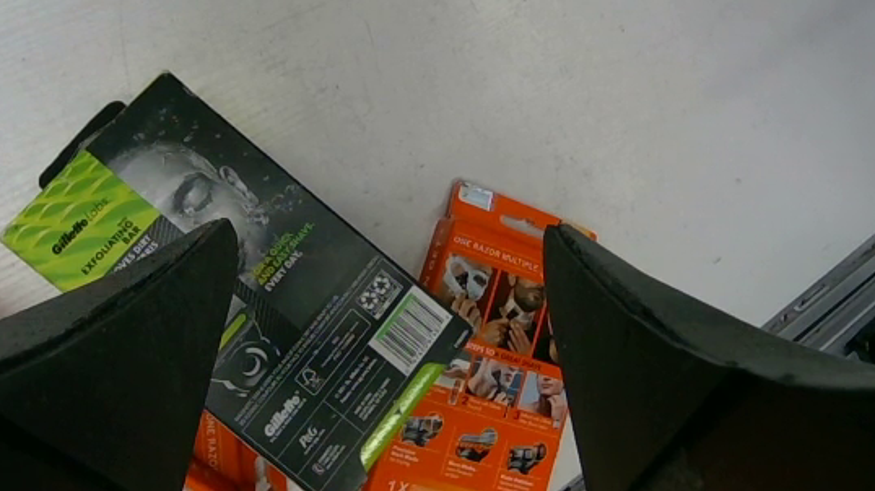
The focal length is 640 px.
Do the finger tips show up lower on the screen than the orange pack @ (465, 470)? No
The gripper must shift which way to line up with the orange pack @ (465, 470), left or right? Right
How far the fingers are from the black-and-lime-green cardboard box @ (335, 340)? Roughly 0.139 m
